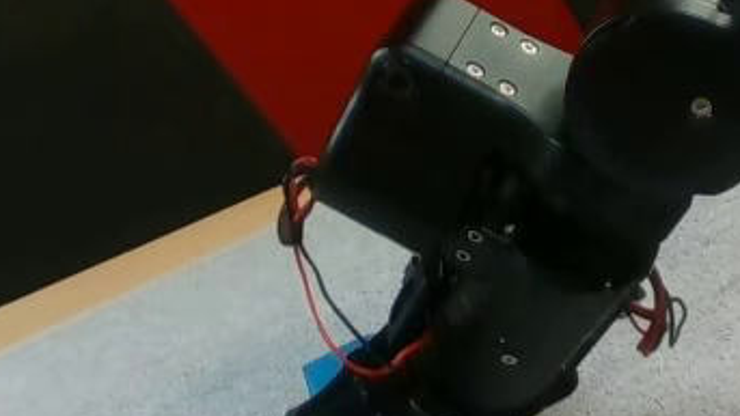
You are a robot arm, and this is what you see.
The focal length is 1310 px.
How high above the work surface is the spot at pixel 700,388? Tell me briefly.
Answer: It's 0.00 m up.
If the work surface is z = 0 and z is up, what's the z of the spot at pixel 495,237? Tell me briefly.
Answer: It's 0.20 m up.
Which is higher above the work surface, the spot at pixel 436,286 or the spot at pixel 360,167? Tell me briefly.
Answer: The spot at pixel 360,167 is higher.
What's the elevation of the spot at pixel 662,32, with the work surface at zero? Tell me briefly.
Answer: Its height is 0.27 m.
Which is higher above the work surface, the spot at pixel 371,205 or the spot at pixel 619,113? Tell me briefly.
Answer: It's the spot at pixel 619,113.
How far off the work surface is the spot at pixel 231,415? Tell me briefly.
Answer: It's 0.00 m up.
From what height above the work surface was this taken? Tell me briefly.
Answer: The camera is at 0.43 m.
